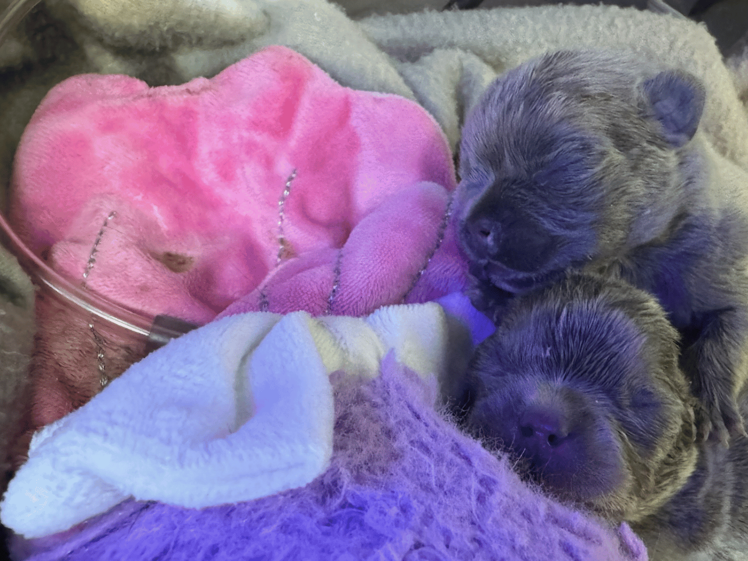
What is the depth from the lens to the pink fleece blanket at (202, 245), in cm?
20.9
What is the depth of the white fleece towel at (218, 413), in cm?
11.5
